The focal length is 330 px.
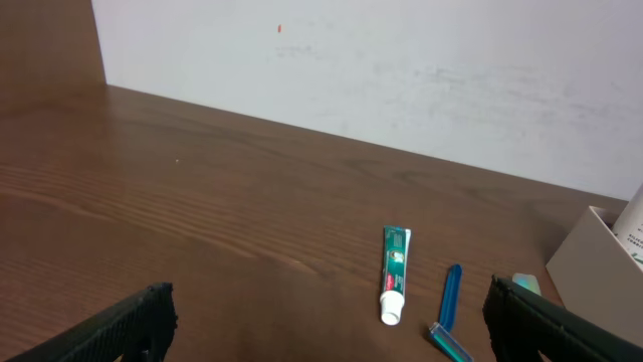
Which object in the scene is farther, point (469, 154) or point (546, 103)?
point (469, 154)

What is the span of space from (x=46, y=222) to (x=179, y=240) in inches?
5.26

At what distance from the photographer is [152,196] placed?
388 mm

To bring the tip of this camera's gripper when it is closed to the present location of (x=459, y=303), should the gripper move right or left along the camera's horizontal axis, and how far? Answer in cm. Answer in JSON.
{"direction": "right", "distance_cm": 13.5}

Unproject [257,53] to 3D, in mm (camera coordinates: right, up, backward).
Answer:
(-120, 228, -579)

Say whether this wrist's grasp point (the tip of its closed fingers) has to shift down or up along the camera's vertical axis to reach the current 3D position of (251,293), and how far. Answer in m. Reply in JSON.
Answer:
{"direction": "down", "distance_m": 0.067}

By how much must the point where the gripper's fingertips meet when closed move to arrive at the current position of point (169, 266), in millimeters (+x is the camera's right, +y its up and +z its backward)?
(-145, -46, -210)

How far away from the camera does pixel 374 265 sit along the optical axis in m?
0.35

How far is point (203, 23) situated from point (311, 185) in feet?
1.19

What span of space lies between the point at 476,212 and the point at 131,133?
541 millimetres

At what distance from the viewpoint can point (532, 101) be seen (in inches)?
20.92

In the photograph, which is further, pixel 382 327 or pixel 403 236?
pixel 403 236

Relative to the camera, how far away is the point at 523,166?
1.934 ft

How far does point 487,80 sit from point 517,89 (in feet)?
0.17

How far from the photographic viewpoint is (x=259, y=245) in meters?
0.35

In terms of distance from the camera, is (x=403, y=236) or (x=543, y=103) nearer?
(x=403, y=236)

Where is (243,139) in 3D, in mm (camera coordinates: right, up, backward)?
(-137, 72, -551)

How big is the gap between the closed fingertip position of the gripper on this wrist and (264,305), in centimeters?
21.2

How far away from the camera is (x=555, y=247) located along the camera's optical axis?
42.6 cm

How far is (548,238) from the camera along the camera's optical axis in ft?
1.45

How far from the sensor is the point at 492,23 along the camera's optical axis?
1.607 ft

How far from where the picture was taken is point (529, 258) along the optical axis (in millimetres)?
399

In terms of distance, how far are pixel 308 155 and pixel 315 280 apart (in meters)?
0.26

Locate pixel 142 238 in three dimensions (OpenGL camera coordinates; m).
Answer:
(-0.185, -0.058, -0.329)

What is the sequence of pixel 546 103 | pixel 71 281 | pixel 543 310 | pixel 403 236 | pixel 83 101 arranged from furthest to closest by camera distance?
1. pixel 83 101
2. pixel 546 103
3. pixel 403 236
4. pixel 71 281
5. pixel 543 310

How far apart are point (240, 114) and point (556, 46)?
544 mm

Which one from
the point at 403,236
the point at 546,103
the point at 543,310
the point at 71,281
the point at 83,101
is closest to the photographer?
the point at 543,310
